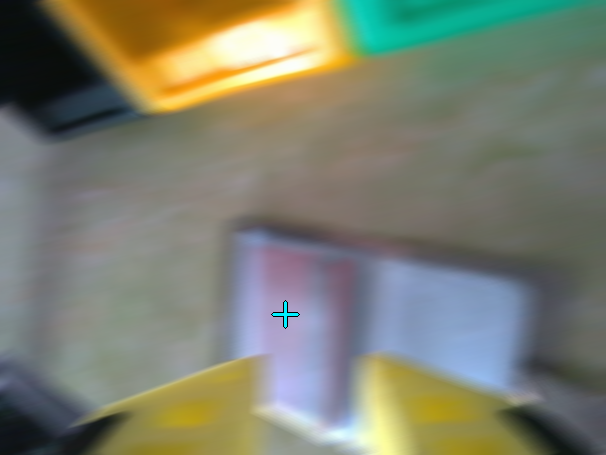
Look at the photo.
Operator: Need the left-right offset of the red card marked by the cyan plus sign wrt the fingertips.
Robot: 1.2 cm to the left
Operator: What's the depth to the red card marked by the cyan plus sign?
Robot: approximately 18.7 cm
